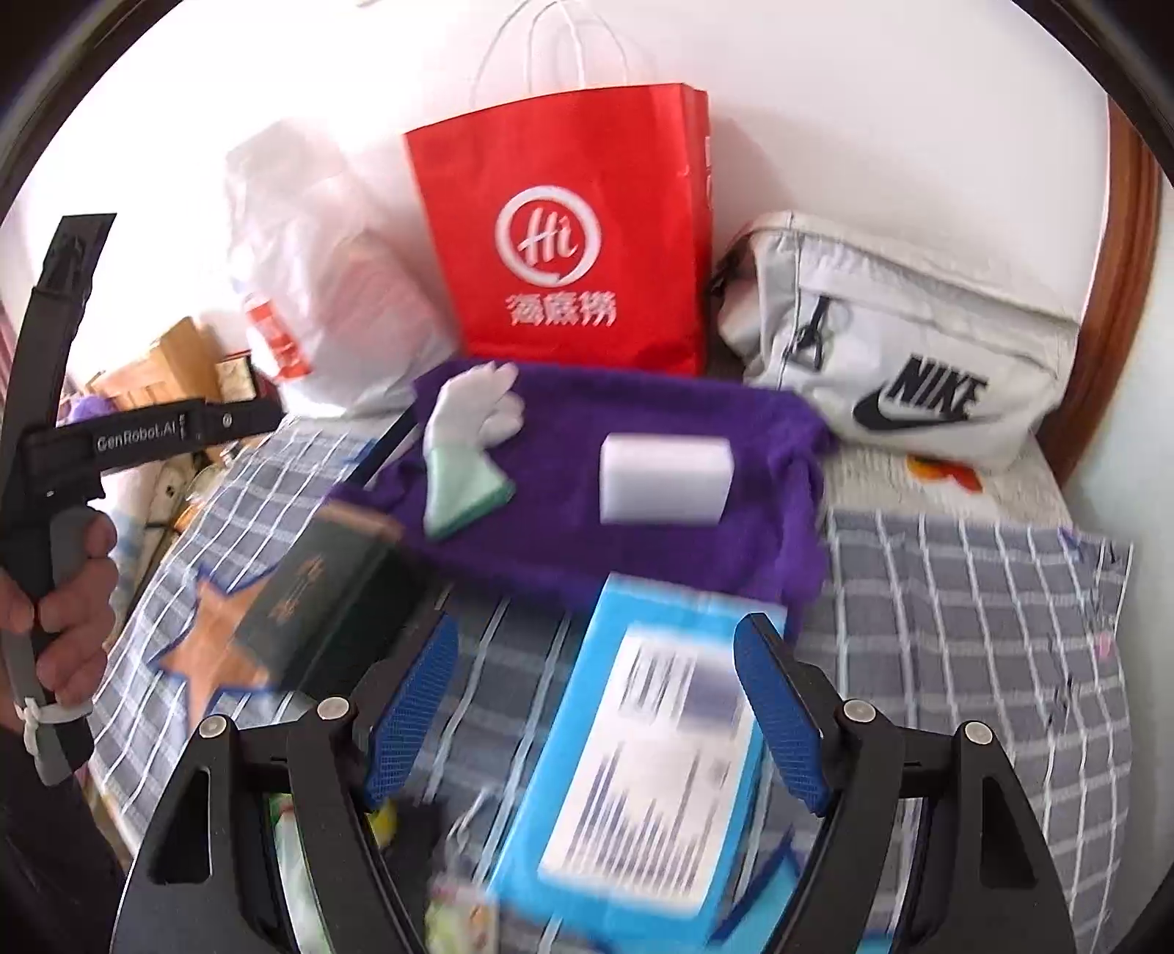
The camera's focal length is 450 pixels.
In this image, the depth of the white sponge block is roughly twenty-seven centimetres.
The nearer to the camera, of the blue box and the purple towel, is the blue box.
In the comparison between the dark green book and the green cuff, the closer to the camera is the dark green book.
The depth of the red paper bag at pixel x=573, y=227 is thirty centimetres.
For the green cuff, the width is six centimetres.
